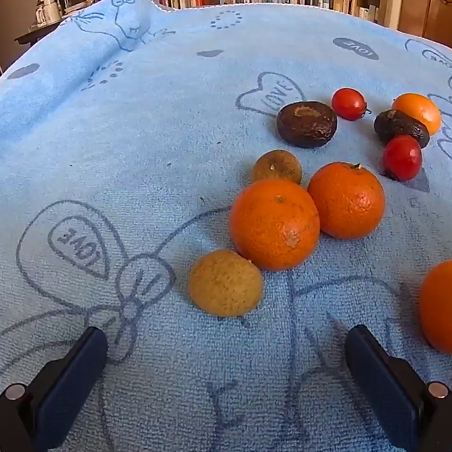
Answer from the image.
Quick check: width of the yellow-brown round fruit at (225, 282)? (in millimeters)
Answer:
28 millimeters
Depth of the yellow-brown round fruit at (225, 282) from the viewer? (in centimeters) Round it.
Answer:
10 centimeters
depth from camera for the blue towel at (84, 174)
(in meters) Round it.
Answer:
0.17 meters
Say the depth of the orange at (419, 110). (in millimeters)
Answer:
168 millimeters
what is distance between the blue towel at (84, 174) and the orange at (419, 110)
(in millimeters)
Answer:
247 millimeters
